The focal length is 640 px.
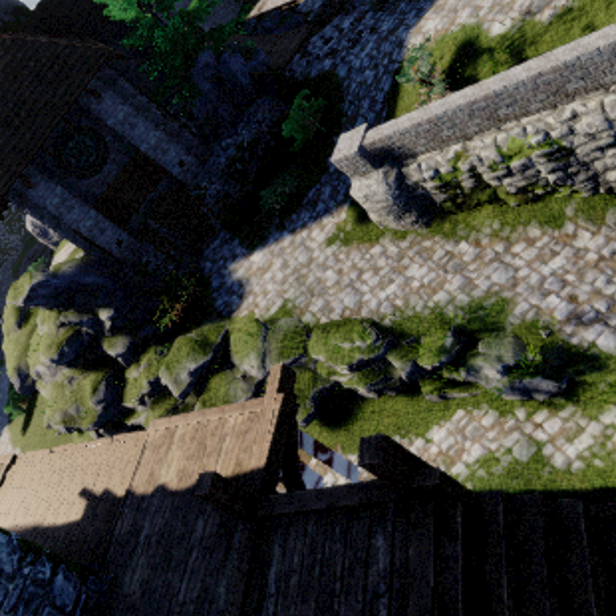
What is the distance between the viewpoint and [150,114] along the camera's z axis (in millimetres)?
21773

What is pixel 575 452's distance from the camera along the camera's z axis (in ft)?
45.8

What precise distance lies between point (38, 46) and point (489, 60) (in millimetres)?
14719

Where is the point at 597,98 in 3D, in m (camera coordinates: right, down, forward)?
(5.65, -4.27, 13.62)

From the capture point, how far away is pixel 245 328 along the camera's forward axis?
789 inches

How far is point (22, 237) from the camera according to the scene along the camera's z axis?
187ft

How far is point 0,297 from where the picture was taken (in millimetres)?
60976

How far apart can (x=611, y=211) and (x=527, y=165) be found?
1.96 metres

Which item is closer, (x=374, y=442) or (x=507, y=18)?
(x=374, y=442)

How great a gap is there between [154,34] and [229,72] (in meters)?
3.53

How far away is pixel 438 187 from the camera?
1683cm

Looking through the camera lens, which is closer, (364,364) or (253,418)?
(253,418)

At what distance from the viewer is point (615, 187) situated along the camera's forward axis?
591 inches

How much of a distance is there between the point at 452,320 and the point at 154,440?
24.6 feet

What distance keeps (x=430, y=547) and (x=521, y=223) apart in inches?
421

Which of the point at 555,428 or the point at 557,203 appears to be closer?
the point at 555,428

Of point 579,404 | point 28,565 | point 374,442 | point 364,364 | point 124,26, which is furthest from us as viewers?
point 124,26

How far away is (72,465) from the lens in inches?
609

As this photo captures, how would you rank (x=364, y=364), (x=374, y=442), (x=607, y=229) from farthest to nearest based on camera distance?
1. (x=364, y=364)
2. (x=607, y=229)
3. (x=374, y=442)

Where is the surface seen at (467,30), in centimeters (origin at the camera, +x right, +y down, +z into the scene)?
(393, -705, 1640)

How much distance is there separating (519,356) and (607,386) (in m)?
1.71

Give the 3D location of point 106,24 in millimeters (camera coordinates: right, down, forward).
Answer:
(-10224, -14463, 29916)

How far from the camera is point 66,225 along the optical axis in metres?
22.3
